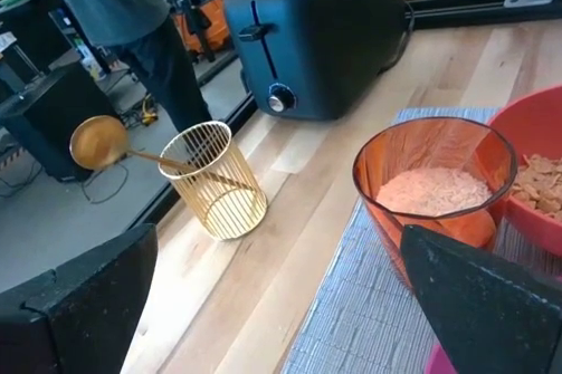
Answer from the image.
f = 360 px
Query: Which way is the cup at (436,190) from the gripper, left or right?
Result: right
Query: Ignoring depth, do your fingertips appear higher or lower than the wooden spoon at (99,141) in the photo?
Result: lower
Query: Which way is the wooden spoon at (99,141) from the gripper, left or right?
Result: left
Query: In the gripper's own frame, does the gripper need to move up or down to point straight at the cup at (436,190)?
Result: down
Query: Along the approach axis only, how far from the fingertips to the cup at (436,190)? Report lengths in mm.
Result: 131
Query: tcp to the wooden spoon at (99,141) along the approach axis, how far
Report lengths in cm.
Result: 20.1
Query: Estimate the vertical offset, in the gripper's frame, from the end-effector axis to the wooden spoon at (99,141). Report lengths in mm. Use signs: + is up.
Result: -21
